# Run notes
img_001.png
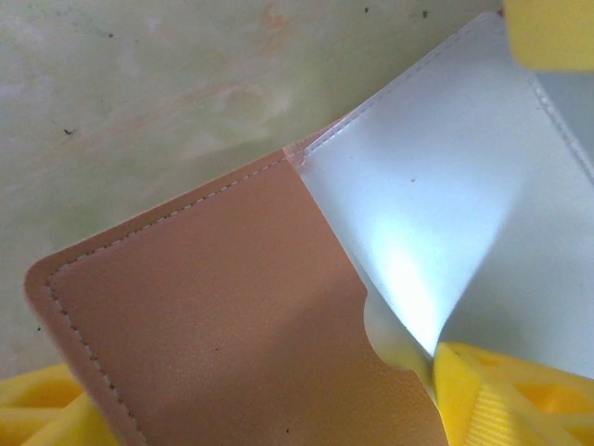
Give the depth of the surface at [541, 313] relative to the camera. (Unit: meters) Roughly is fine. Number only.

0.10

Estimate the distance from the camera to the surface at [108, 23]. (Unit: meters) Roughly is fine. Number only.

0.10

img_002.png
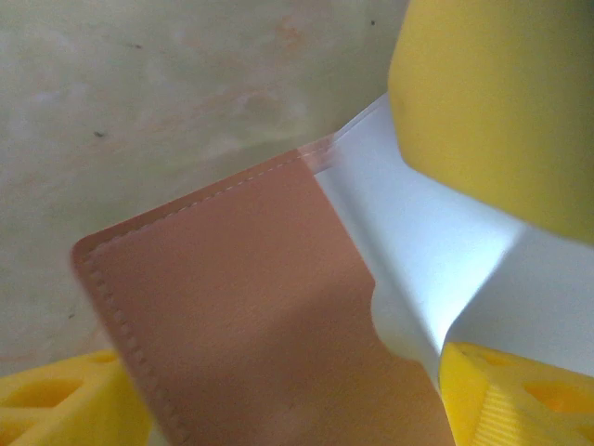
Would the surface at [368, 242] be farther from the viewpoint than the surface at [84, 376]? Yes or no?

yes

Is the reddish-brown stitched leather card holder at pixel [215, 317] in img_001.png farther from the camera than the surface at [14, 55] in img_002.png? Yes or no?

no

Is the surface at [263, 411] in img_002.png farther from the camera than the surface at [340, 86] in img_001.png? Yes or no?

no

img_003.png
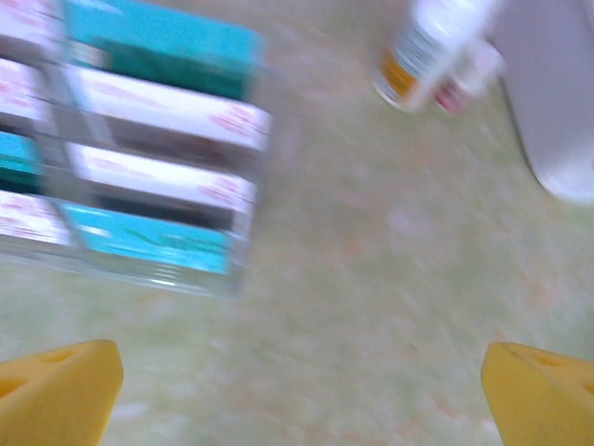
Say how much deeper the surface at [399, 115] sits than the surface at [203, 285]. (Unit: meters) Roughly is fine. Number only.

0.06

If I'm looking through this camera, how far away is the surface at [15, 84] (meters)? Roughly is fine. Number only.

0.16

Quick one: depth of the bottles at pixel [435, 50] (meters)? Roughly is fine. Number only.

0.23

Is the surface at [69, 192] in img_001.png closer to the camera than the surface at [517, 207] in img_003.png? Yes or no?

yes

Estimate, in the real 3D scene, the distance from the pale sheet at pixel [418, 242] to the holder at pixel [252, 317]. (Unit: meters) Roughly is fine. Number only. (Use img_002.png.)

0.05

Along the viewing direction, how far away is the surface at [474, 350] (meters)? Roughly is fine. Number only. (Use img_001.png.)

0.08

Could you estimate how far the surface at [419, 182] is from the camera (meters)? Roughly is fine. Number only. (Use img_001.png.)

0.10

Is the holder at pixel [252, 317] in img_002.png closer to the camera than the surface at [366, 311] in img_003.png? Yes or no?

yes

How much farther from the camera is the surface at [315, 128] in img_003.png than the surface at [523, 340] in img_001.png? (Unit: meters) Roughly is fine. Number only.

0.18

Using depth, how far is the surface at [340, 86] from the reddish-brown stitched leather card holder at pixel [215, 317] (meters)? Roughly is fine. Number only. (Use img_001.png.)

0.07

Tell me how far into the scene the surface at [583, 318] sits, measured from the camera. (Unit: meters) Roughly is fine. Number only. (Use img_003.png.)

0.27

